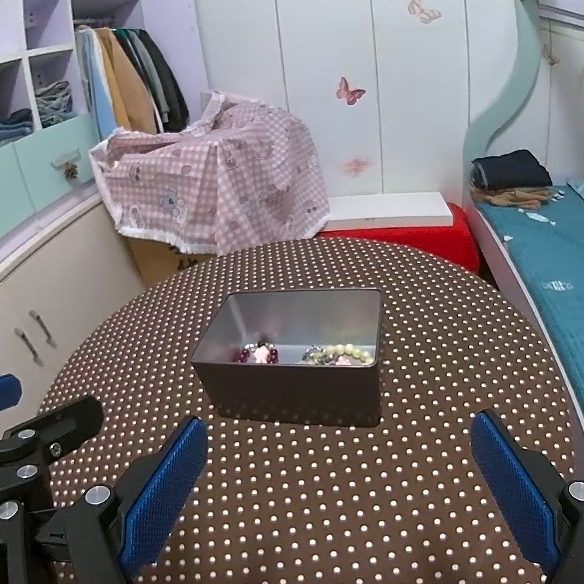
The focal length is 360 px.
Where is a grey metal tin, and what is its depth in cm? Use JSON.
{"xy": [292, 392], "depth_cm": 26.4}
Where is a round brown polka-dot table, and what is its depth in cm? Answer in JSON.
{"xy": [341, 550], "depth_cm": 20.2}
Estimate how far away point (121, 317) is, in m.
0.46
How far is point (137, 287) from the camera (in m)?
1.14
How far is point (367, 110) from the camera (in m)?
1.39
